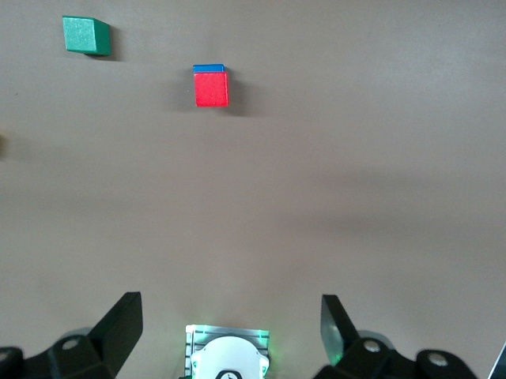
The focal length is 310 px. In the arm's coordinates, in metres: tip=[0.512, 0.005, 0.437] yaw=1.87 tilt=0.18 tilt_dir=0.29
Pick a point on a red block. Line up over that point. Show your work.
Red block: at (211, 84)
Going straight down, the gripper lands at: (247, 155)
Gap right in the image ≈ -0.052 m
Gap up in the image ≈ 0.125 m
Image right, in the arm's axes = (cos(yaw), sin(yaw)) = (cos(1.87), sin(1.87)) = (-0.295, 0.956)
Image up, in the arm's axes = (-sin(yaw), cos(yaw)) = (-0.956, -0.295)
Move = gap right · image right + gap up · image up = -0.052 · (-0.295, 0.956) + 0.125 · (-0.956, -0.295) = (-0.104, -0.087) m
Target = tip + move = (0.512, 0.005) + (-0.104, -0.087) = (0.408, -0.082) m
Distance to move = √((-0.104)² + (-0.087)²) = 0.136 m
Lined up to begin with (within 0.02 m)? 0.136 ≥ 0.02, so no
